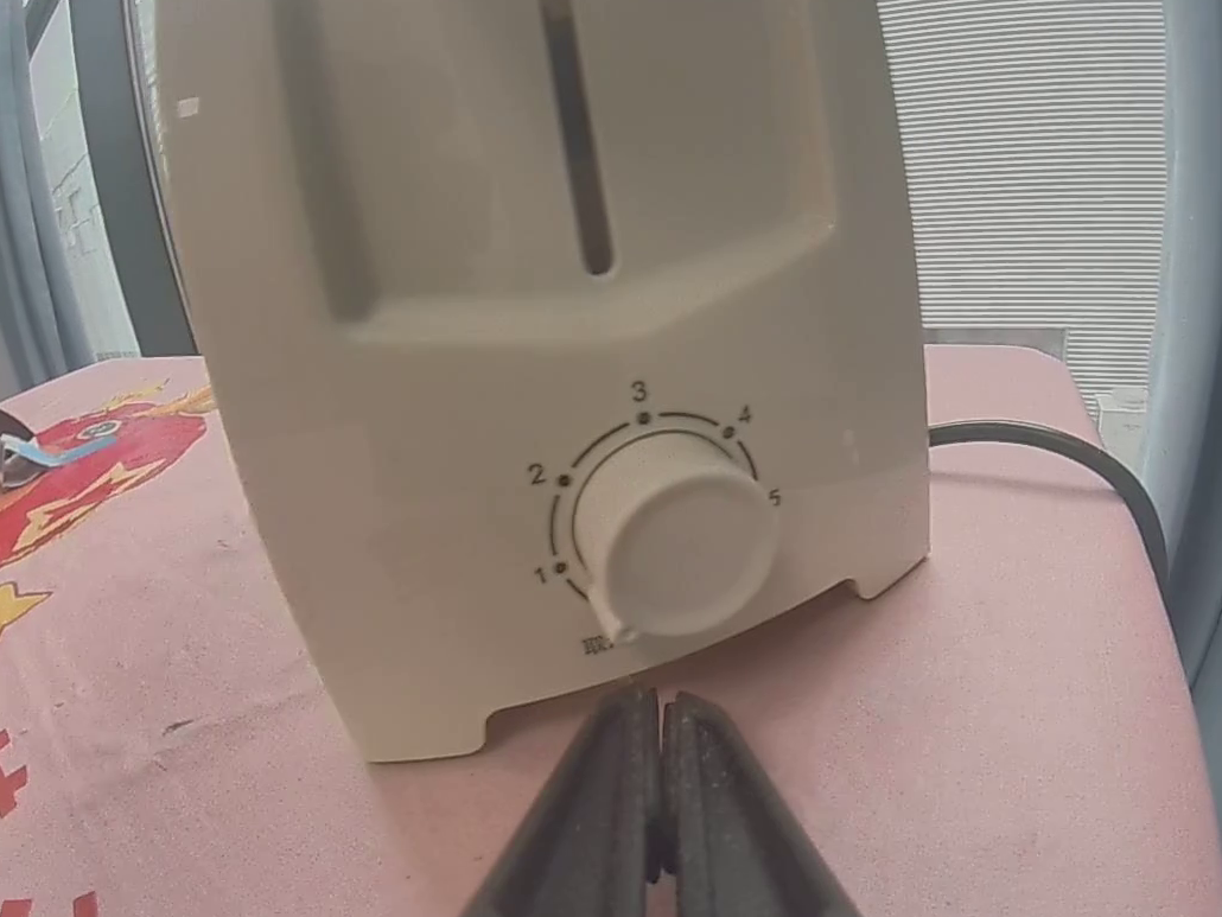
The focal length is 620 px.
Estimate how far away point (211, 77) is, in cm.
6.3
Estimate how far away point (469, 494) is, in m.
0.084
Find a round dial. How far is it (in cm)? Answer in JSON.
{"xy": [667, 541], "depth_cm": 8.5}
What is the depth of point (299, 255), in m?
0.071
